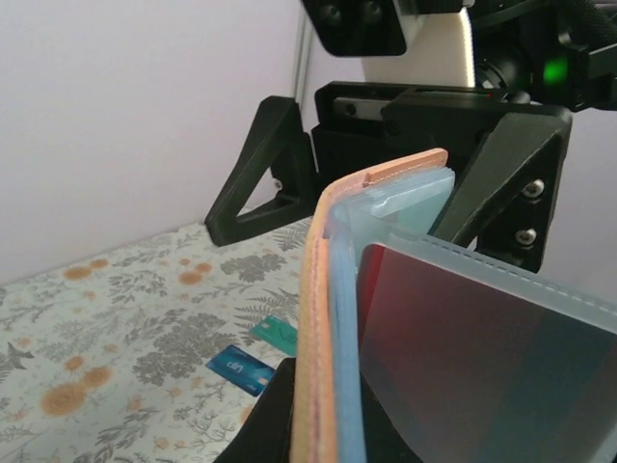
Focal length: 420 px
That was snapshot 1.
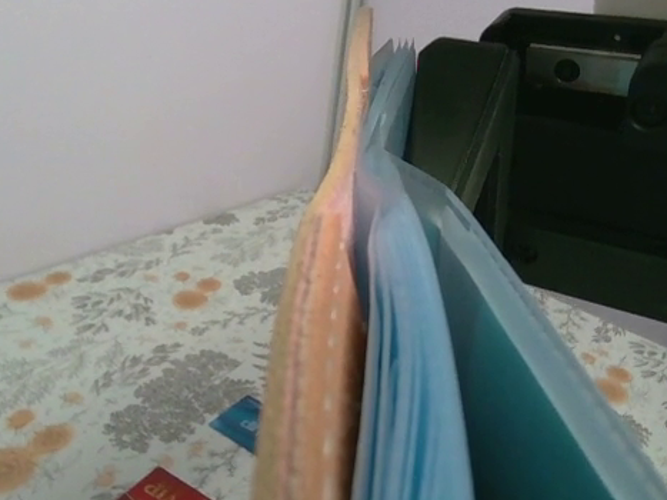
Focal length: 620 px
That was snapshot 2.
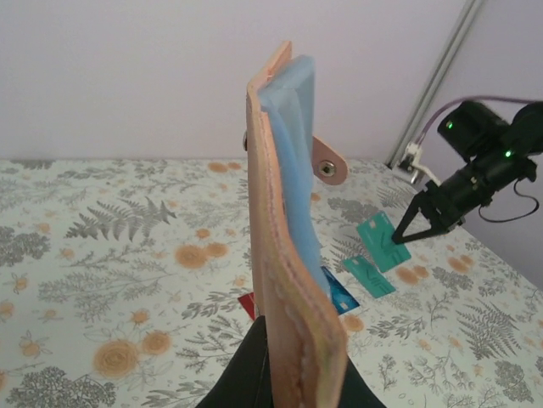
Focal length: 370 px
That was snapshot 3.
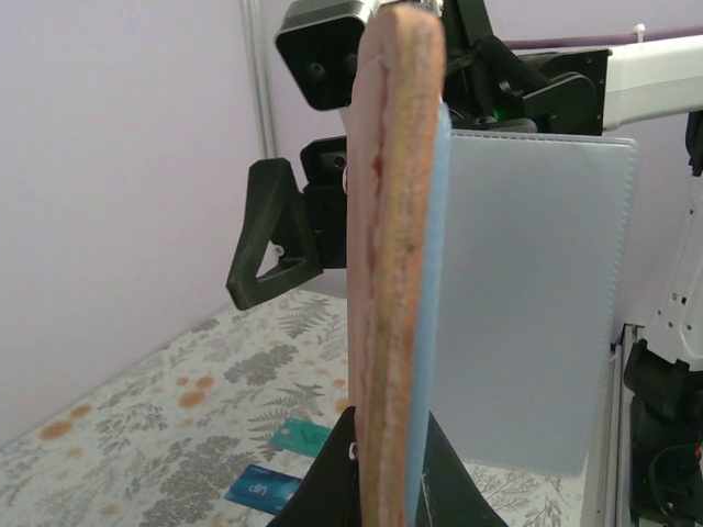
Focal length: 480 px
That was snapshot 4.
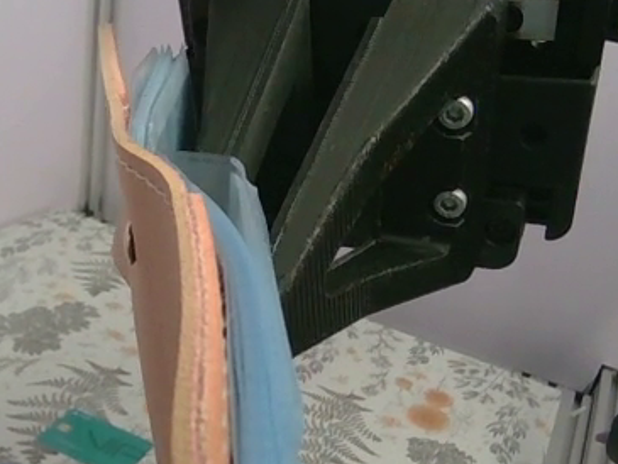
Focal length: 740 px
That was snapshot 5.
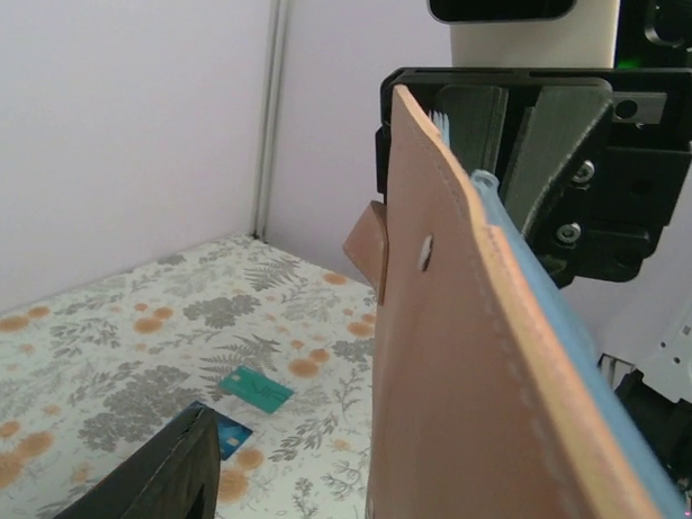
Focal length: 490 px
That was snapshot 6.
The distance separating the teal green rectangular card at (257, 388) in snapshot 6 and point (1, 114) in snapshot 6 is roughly 472 millimeters.
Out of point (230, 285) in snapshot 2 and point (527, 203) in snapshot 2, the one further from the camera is point (230, 285) in snapshot 2.
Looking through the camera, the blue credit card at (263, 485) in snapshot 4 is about 563 millimeters away.
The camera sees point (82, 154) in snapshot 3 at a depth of 634 millimeters.
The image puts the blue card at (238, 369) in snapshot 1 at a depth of 547 millimeters.
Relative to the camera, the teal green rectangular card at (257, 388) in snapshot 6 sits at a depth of 613 millimeters.
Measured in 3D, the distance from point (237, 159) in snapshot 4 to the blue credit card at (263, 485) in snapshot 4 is 634 millimeters.
